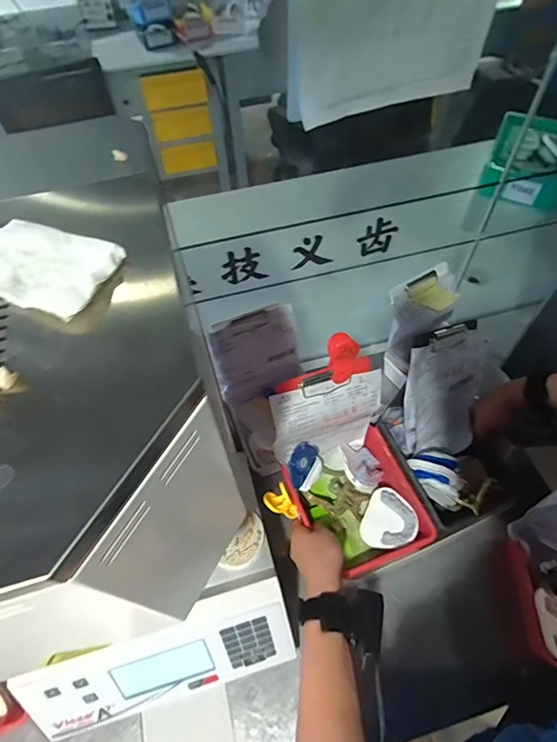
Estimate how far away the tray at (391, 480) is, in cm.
60.4
